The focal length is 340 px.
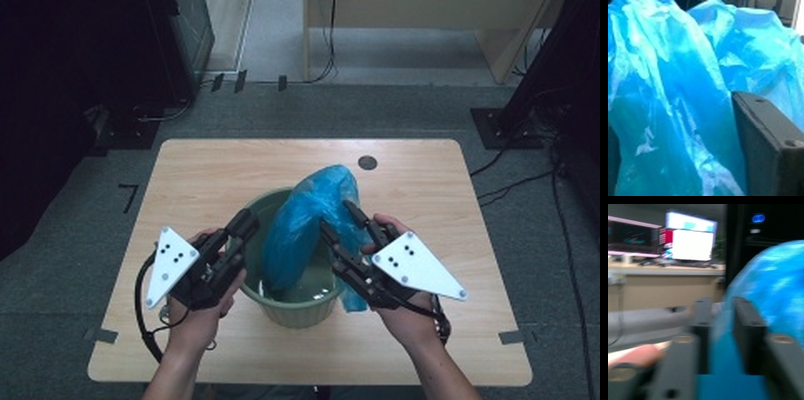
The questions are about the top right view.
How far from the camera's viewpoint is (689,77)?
0.10 metres

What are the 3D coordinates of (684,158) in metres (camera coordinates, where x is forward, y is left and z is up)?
(0.087, 0.006, -0.016)

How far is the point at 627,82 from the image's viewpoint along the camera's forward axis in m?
0.09

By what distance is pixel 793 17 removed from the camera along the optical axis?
4885 mm

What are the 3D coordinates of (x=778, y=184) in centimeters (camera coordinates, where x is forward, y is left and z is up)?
(7.8, -1.5, -1.9)

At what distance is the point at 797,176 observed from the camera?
7.8cm

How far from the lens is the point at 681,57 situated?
10.8 cm

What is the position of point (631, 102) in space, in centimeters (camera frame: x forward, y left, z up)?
(8.8, 2.0, -0.1)

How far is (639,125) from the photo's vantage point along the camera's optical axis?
0.09 meters

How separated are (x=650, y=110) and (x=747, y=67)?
5.5cm

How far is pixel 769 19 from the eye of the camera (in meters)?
0.16

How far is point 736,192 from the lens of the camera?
0.293ft

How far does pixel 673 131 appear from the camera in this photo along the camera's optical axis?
0.09 meters
